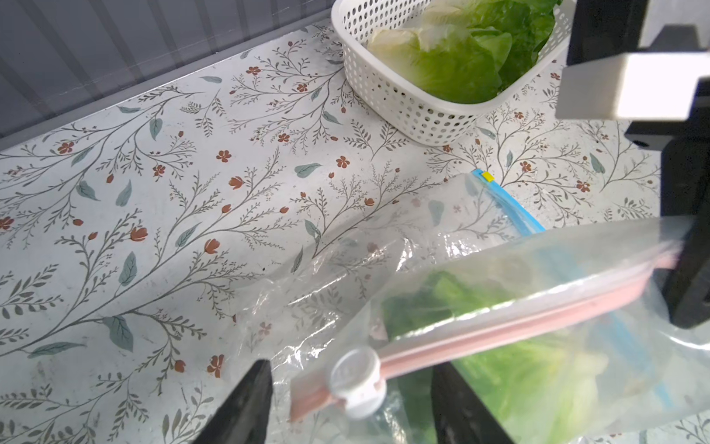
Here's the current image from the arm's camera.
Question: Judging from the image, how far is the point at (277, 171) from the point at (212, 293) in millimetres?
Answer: ~142 millimetres

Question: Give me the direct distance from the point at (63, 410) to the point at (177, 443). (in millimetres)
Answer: That's roughly 93 millimetres.

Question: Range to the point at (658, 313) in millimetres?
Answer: Somewhere near 142 millimetres.

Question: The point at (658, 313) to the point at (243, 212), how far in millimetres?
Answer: The distance is about 320 millimetres.

